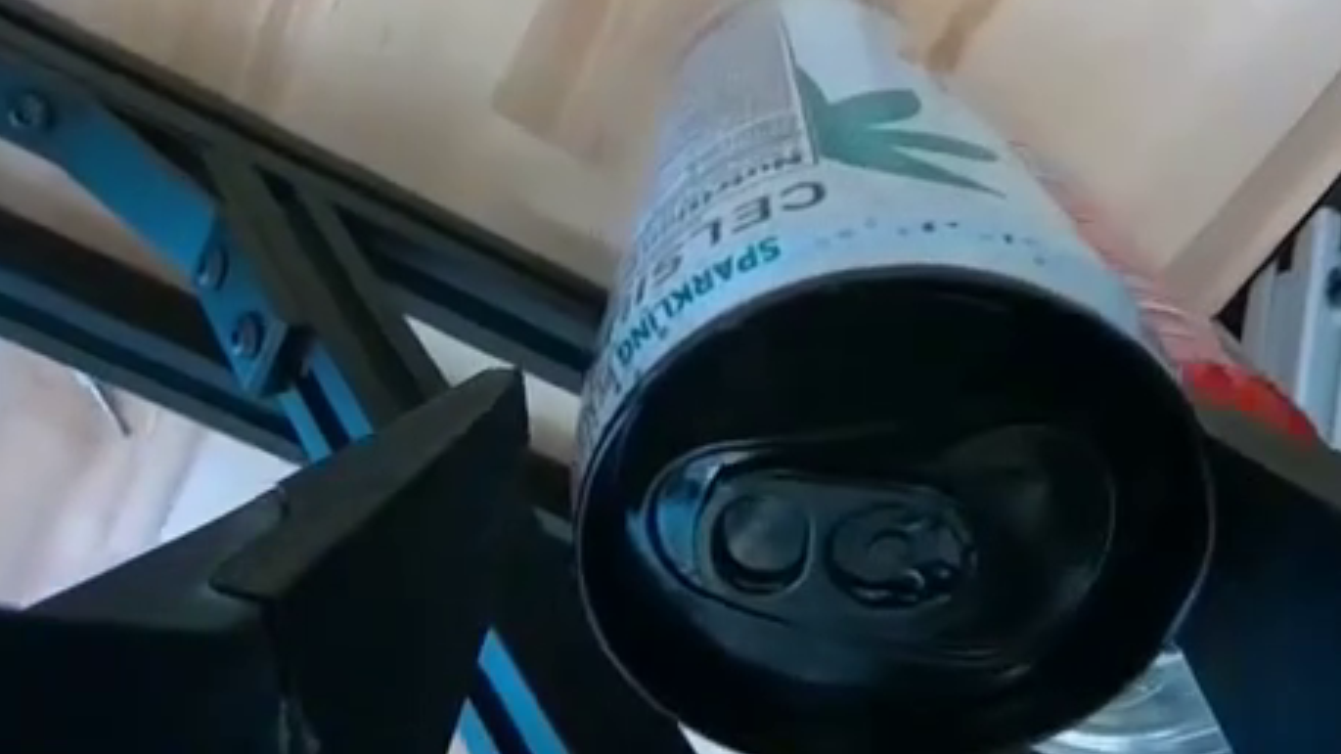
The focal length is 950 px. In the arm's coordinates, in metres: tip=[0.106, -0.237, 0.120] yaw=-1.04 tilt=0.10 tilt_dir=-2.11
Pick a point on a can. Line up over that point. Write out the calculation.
Can: at (896, 503)
Going straight down, the gripper lands at: (820, 410)
Gap right in the image ≈ 0.004 m
Gap up in the image ≈ 0.006 m (measured in the arm's xy plane; from this camera angle, the point appears below the landing spot)
Image right, in the arm's axes = (cos(yaw), sin(yaw)) = (cos(-1.04), sin(-1.04)) = (0.506, -0.862)
Image up, in the arm's axes = (-sin(yaw), cos(yaw)) = (0.862, 0.506)
Move = gap right * image right + gap up * image up = 0.004 * (0.506, -0.862) + 0.006 * (0.862, 0.506) = (0.007, 0.000) m
New position = tip + move = (0.106, -0.237) + (0.007, 0.000) = (0.113, -0.237) m
Length of the move = sqrt(0.007^2 + 0.000^2) = 0.007 m
Already lined up (within 0.02 m)? 0.007 < 0.02, so yes
